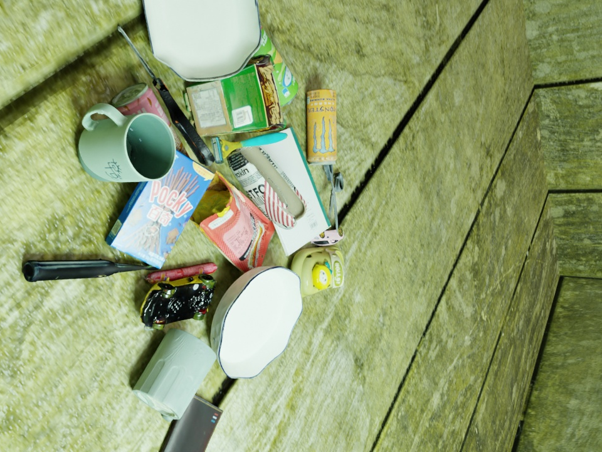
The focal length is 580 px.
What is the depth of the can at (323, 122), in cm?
114.0
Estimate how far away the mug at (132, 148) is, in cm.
72.3
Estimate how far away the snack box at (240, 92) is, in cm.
88.9
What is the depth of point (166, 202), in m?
0.78
